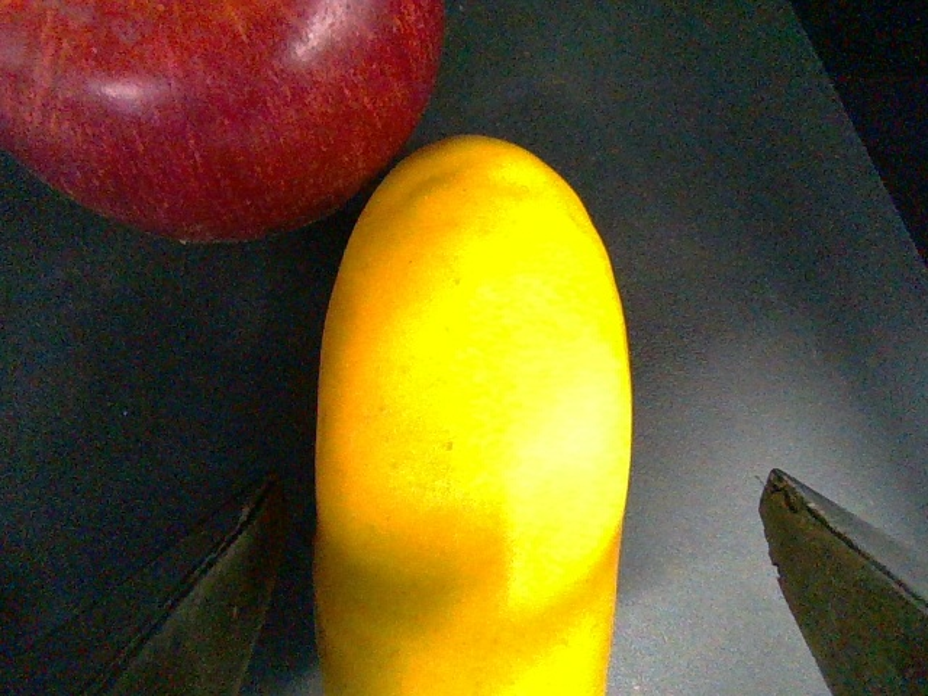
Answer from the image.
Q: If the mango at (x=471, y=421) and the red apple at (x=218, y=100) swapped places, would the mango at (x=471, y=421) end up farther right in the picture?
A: No
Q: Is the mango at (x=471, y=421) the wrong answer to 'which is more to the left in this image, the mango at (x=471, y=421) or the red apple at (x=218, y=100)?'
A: Yes
